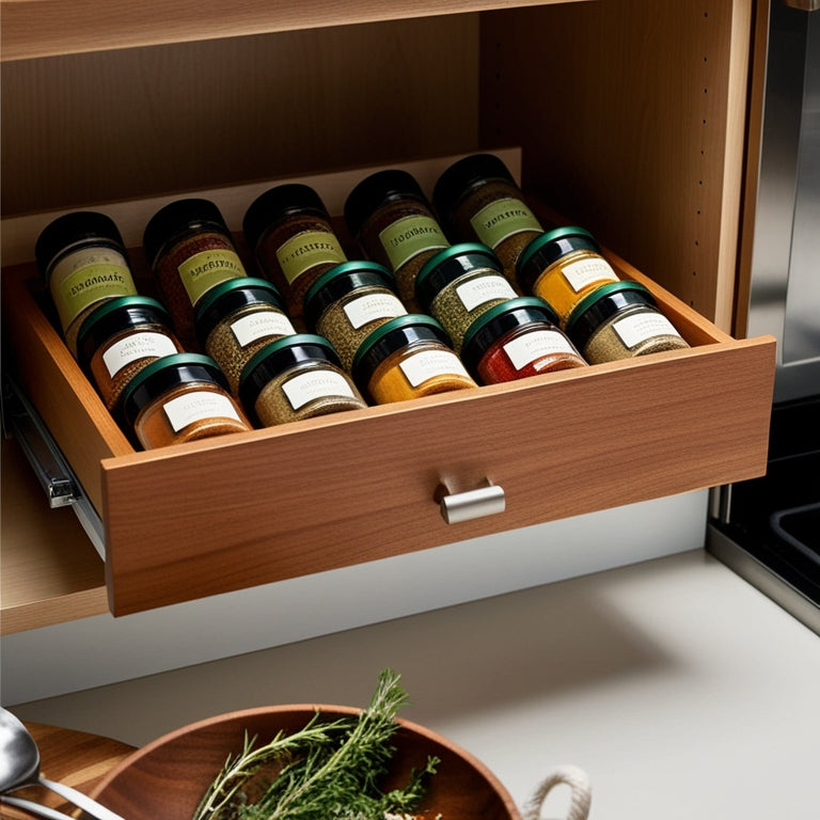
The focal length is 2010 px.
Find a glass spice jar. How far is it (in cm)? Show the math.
Location: (189, 257)
Edge pixels: (186, 347), (191, 199)
Size in pixels = sqrt((191 - 186)**2 + (347 - 199)**2) = 148 px
Real size ~ 8.0 cm
Depth = focal length * real size / size in pixels = 2010 * 8.0 / 148 = 108.6 cm
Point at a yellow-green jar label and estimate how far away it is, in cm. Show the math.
Location: (89, 281)
Edge pixels: (53, 299), (126, 262)
Size in pixels = sqrt((126 - 53)**2 + (299 - 262)**2) = 82 px
Real size ~ 4.3 cm
Depth = focal length * real size / size in pixels = 2010 * 4.3 / 82 = 105.4 cm
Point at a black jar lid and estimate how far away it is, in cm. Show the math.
Location: (168, 380)
Edge pixels: (121, 399), (214, 361)
Size in pixels = sqrt((214 - 121)**2 + (399 - 361)**2) = 100 px
Real size ~ 4.9 cm
Depth = focal length * real size / size in pixels = 2010 * 4.9 / 100 = 98.5 cm
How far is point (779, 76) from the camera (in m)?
1.055
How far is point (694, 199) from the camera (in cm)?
109.9
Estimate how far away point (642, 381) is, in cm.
98.9
